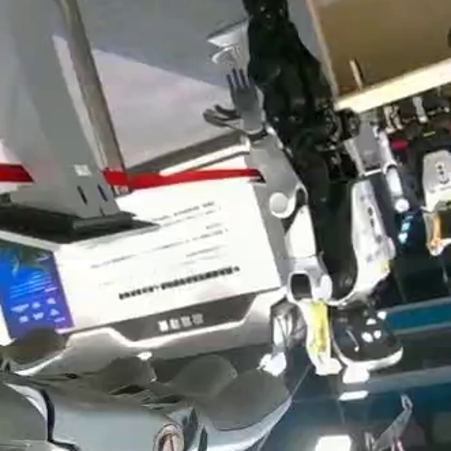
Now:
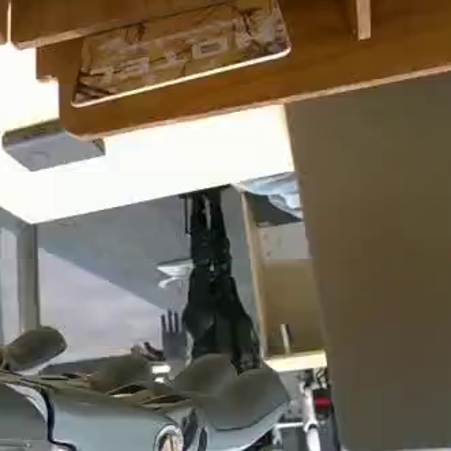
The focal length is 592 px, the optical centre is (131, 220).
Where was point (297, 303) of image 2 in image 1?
[365, 36]
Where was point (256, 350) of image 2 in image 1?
[328, 93]
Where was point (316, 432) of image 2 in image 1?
[396, 172]
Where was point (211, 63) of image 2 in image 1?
out of view
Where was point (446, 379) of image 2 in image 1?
out of view
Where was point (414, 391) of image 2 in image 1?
out of view
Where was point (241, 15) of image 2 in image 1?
out of view
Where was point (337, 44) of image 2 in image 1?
out of view
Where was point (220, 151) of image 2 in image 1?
out of view
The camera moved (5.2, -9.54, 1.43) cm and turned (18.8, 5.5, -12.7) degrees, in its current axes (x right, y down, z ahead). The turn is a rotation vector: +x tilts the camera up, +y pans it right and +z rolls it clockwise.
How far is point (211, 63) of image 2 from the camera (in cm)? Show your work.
Same point in image 1: out of view, so can't triangulate
Depth ≈ 13.6 cm
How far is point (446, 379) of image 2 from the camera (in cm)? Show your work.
Same point in image 1: out of view, so can't triangulate
Depth ≈ 23.5 cm
